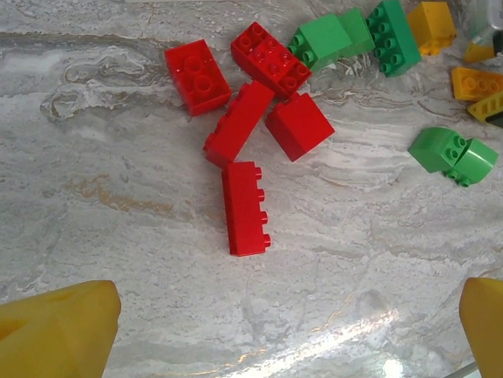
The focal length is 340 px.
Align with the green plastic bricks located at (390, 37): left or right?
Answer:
right
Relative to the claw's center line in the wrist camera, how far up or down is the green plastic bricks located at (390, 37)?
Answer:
up: 4.7cm
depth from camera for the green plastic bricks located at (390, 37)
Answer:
about 31.2cm
